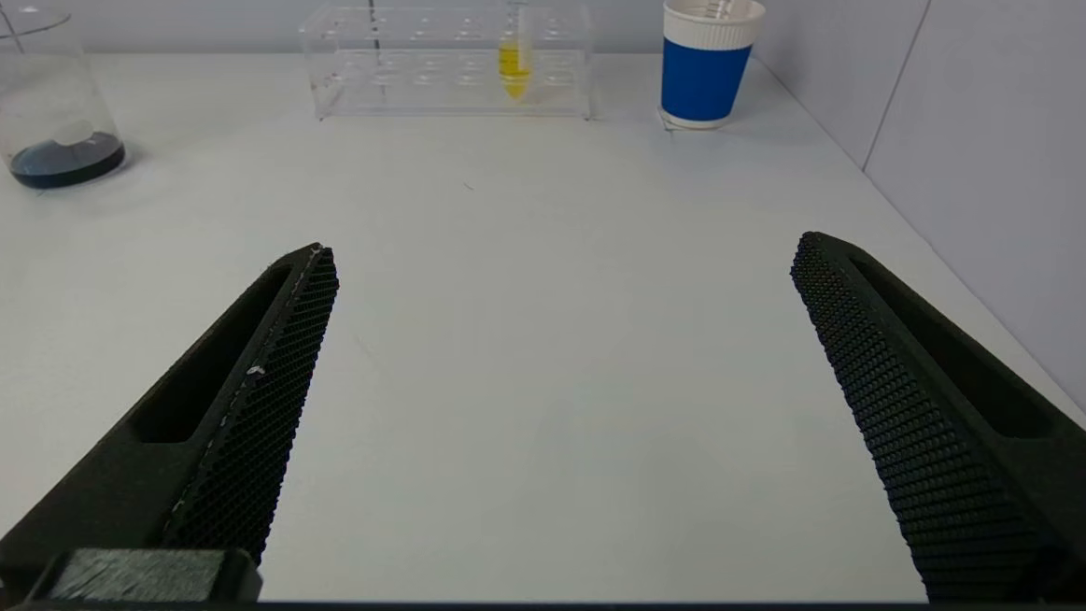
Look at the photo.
> Find the true width of the blue-banded paper cup.
A) 62 mm
B) 29 mm
A)
> how far the almost emptied test tube @ <515, 58> from the blue-banded paper cup @ <706, 42>
A) 296 mm
B) 150 mm
B)
> What is the longest measurement of the blue-banded paper cup?
A) 87 mm
B) 42 mm
A)
